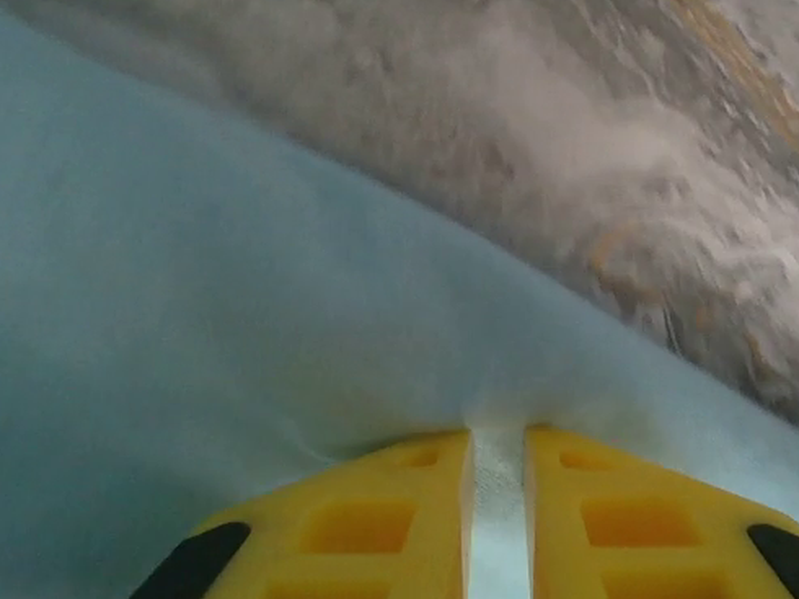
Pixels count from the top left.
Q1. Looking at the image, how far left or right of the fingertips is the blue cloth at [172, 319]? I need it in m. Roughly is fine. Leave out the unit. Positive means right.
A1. -0.04

